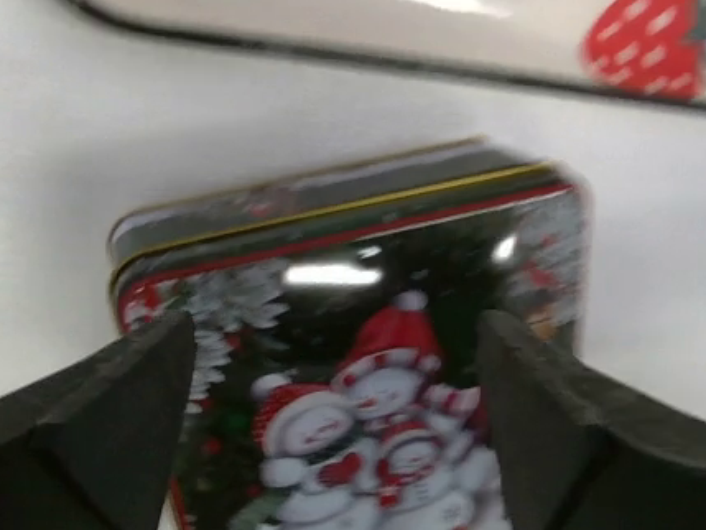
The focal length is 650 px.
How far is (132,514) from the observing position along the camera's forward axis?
0.351 feet

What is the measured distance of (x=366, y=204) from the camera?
22.4 cm

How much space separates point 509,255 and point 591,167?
11.0 centimetres

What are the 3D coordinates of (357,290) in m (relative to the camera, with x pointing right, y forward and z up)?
(0.002, 0.217, -0.008)

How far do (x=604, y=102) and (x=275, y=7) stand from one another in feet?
0.540

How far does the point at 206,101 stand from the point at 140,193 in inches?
1.70

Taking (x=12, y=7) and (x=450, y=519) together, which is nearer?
(x=12, y=7)

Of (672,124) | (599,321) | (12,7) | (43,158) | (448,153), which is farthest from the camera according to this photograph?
(599,321)

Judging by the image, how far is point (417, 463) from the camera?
257 millimetres

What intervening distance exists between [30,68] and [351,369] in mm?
150

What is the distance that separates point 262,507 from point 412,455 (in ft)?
0.199

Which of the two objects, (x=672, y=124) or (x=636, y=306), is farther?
(x=636, y=306)

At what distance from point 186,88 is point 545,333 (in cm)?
16.9

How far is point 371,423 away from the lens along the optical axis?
240mm

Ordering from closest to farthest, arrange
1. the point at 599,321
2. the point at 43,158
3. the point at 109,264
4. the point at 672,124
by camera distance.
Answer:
1. the point at 43,158
2. the point at 109,264
3. the point at 672,124
4. the point at 599,321

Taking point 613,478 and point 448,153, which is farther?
point 448,153

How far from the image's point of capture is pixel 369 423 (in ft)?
0.786

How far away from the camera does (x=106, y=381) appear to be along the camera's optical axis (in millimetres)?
99

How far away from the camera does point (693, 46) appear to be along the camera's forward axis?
308 millimetres

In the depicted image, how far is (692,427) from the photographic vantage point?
0.266 ft

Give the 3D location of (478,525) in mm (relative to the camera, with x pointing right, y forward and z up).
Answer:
(56, 288, -117)

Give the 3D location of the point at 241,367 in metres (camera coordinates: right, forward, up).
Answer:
(-0.037, 0.212, -0.034)

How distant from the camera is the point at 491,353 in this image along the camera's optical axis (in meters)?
0.133
